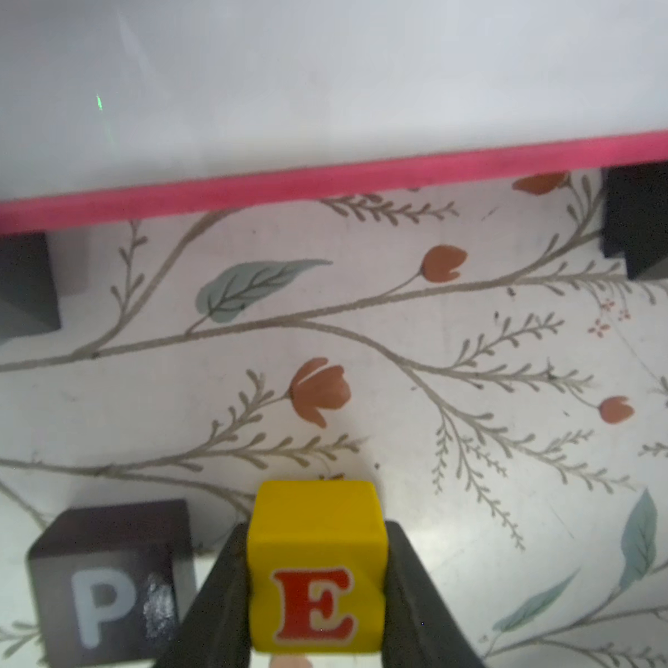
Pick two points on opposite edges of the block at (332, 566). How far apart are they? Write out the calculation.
Real span ≈ 2.9 cm
Opposite edges: (248, 567), (386, 566)
Span in pixels = √((386 - 248)² + (567 - 566)²) = 138 px
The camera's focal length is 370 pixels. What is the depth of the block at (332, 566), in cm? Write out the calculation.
Depth = focal length × real span / span in pixels = 370 × 2.9 / 138 = 7.8 cm
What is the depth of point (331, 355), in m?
0.097
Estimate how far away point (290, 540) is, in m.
0.078
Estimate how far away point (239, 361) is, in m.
0.096
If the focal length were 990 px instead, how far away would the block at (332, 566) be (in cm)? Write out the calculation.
Depth = focal length × real span / span in pixels = 990 × 2.9 / 138 = 20.8 cm
